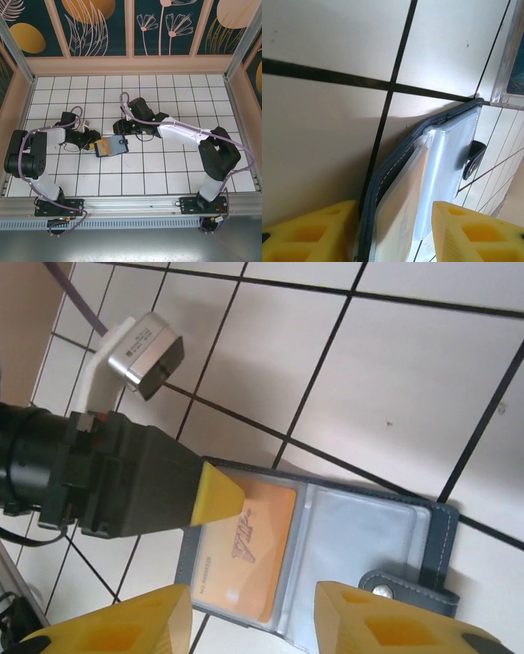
> how far left or right do the fingers have to go to be in line with the card holder at x=359, y=540
(A) left: 0.061 m (B) right: 0.061 m
(B) right: 0.061 m
